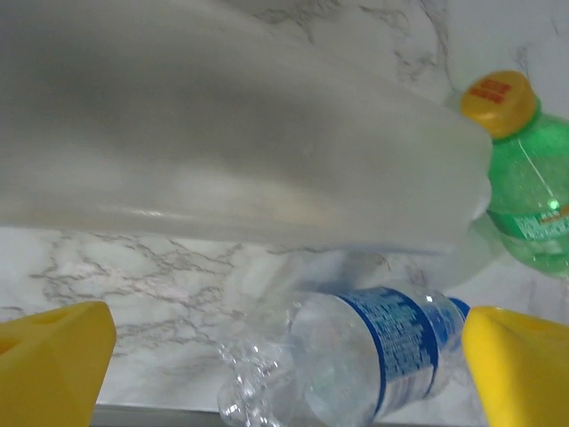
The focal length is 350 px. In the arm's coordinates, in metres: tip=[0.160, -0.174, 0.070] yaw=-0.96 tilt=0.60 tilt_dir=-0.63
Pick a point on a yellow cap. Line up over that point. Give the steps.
Yellow cap: pixel (500, 102)
Where the gripper would land: (209, 244)
Offset right in the picture ≈ 0.126 m
Offset up in the picture ≈ 0.056 m
Picture right, in the arm's axes = (cos(yaw), sin(yaw)) = (cos(-0.96), sin(-0.96)) = (0.574, -0.819)
Picture up, in the arm's axes = (-sin(yaw), cos(yaw)) = (0.819, 0.574)
Move = offset right * picture right + offset up * picture up = 0.126 * (0.574, -0.819) + 0.056 * (0.819, 0.574) = (0.118, -0.071) m
New position = tip + move = (0.160, -0.174) + (0.118, -0.071) = (0.278, -0.245) m
Length of the move = sqrt(0.118^2 + (-0.071)^2) = 0.138 m
Lined up before moving (within 0.02 m)? 0.138 >= 0.02, so no
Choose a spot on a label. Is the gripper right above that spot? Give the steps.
Label: pixel (402, 331)
Where the gripper would land: (209, 244)
Offset right in the picture ≈ 0.065 m
Offset up in the picture ≈ -0.037 m
Picture right, in the arm's axes = (cos(yaw), sin(yaw)) = (cos(-0.96), sin(-0.96)) = (0.574, -0.819)
Picture up, in the arm's axes = (-sin(yaw), cos(yaw)) = (0.819, 0.574)
Move = offset right * picture right + offset up * picture up = 0.065 * (0.574, -0.819) + (-0.037) * (0.819, 0.574) = (0.007, -0.074) m
New position = tip + move = (0.160, -0.174) + (0.007, -0.074) = (0.167, -0.248) m
Length of the move = sqrt(0.007^2 + (-0.074)^2) = 0.074 m
Lined up (within 0.02 m)? 0.074 >= 0.02, so no
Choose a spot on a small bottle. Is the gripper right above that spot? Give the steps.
Small bottle: pixel (528, 209)
Where the gripper would land: (209, 244)
Offset right in the picture ≈ 0.157 m
Offset up in the picture ≈ 0.003 m
Picture right, in the arm's axes = (cos(yaw), sin(yaw)) = (cos(-0.96), sin(-0.96)) = (0.574, -0.819)
Picture up, in the arm's axes = (-sin(yaw), cos(yaw)) = (0.819, 0.574)
Move = offset right * picture right + offset up * picture up = 0.157 * (0.574, -0.819) + 0.003 * (0.819, 0.574) = (0.093, -0.127) m
New position = tip + move = (0.160, -0.174) + (0.093, -0.127) = (0.253, -0.301) m
Length of the move = sqrt(0.093^2 + (-0.127)^2) = 0.157 m
Lined up (within 0.02 m)? 0.157 >= 0.02, so no
